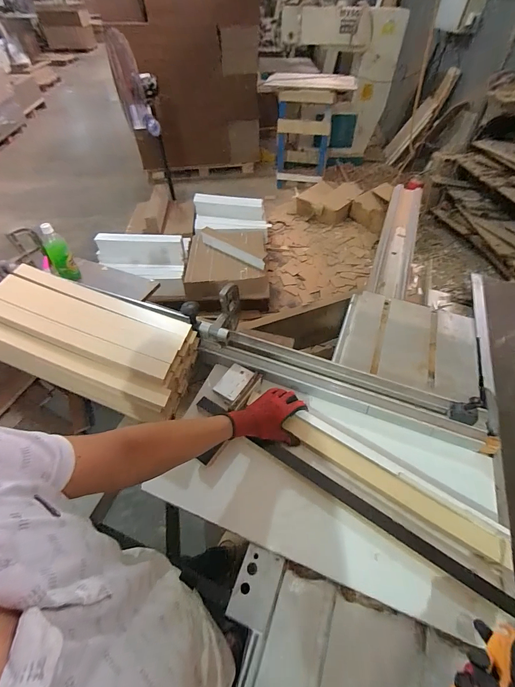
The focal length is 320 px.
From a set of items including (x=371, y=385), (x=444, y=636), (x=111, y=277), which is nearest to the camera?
(x=444, y=636)

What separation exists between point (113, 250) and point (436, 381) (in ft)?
6.67

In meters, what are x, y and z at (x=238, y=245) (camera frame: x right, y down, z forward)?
(-0.125, -0.664, 2.111)

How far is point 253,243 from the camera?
2108 millimetres

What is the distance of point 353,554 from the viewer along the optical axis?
0.58 metres

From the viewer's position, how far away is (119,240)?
2.07 meters

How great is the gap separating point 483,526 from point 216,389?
1.933 ft

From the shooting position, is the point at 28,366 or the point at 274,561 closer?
the point at 274,561

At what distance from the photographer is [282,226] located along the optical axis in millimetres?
2756

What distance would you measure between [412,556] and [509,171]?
2511 millimetres

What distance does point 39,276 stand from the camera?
865mm

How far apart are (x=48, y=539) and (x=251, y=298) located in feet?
6.13

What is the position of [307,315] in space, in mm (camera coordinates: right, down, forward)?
(281, -160, 1762)

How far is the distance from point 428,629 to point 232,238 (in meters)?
2.07

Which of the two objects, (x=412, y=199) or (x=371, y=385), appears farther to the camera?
(x=412, y=199)

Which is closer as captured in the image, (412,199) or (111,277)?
(111,277)

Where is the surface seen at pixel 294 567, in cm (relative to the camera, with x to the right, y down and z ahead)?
(6.8, 40.4, 58.5)

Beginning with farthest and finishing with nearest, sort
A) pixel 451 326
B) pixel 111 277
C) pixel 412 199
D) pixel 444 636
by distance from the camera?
pixel 412 199 > pixel 111 277 > pixel 451 326 > pixel 444 636

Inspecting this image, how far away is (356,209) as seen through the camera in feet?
8.48

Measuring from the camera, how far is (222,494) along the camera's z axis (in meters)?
0.64

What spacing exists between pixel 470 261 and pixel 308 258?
1202 mm

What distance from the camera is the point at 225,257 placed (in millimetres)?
2117

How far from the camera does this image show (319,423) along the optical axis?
709 mm
